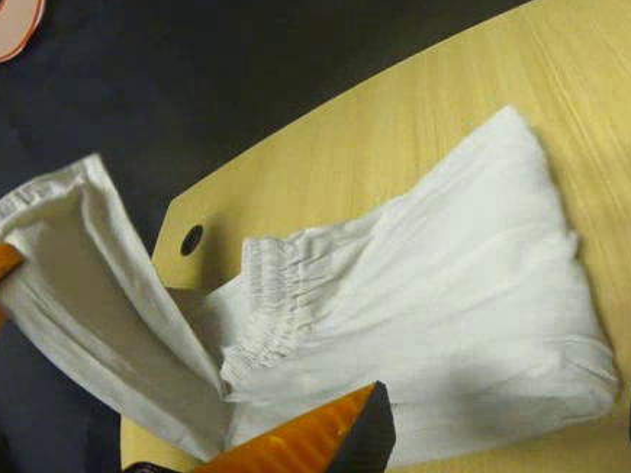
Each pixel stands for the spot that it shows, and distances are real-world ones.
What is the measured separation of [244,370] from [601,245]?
0.942 feet

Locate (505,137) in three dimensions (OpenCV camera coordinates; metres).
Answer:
(0.129, -0.078, 0.293)

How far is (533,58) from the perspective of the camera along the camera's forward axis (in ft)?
1.309

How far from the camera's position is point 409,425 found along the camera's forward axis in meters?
0.256

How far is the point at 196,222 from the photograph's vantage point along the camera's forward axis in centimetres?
79.4

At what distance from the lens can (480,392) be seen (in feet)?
0.747

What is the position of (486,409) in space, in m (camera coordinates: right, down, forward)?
(0.084, 0.110, 0.226)

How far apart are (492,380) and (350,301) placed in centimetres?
13.3

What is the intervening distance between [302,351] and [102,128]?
0.581m

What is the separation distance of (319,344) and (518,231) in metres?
0.156

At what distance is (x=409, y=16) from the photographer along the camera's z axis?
49.2 centimetres

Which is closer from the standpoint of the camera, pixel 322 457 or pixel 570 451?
pixel 322 457

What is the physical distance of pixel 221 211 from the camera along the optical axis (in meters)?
0.737

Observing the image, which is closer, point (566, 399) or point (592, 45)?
point (566, 399)

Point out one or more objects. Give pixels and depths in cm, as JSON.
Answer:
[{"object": "white crinkled cotton trousers", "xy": [422, 312], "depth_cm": 26.3}]

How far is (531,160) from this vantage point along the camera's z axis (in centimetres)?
27.1

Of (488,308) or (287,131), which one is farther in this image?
(287,131)

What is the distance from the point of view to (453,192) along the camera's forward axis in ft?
1.010
